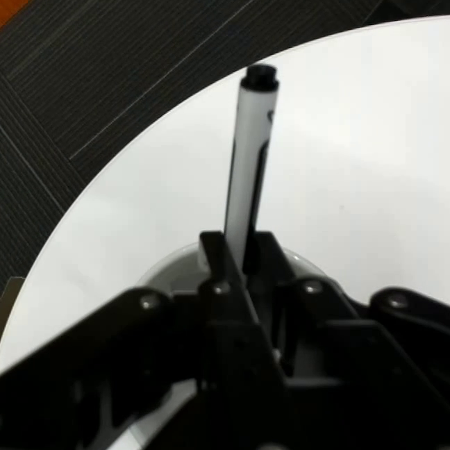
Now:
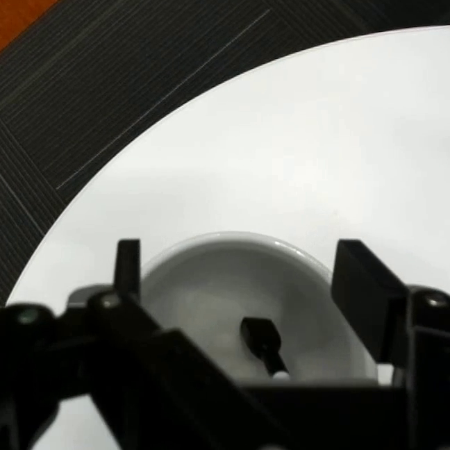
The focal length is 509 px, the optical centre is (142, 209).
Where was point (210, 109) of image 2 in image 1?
[217, 97]
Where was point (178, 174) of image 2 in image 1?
[184, 163]
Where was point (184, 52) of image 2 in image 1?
[197, 17]
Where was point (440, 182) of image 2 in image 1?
[447, 172]
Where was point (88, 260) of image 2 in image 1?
[97, 247]
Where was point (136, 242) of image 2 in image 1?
moved
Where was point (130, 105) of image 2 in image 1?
[143, 72]
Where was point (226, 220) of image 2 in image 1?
hidden
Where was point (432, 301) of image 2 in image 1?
on the gripper
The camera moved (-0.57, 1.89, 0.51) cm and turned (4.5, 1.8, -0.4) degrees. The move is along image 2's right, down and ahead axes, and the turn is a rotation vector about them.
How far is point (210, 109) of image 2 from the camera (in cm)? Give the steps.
Match in image 1: (217, 97)
Lens distortion: small
Without the rotation = (217, 97) rotated by (-4.5, -1.8, 0.4) degrees = (200, 139)
Parallax in y = 139 - 109 = 30 px
Pixels from centre = 139 - 209 = -70 px
Depth = (focal length · move down - pixels from centre · move ahead) / parallax = (509 · 1.89 - (-70) · 0.51) / 30 = (962.01 - (-35.7)) / 30 = 997.71 / 30 = 33.3 cm
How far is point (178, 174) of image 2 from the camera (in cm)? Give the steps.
Match in image 1: (184, 163)
Lens distortion: small
Without the rotation = (184, 163) rotated by (-4.5, -1.8, 0.4) degrees = (168, 203)
Parallax in y = 203 - 174 = 29 px
Pixels from centre = 203 - 209 = -6 px
Depth = (focal length · move down - pixels from centre · move ahead) / parallax = (509 · 1.89 - (-6) · 0.51) / 29 = (962.01 - (-3.06)) / 29 = 965.07 / 29 = 33.3 cm
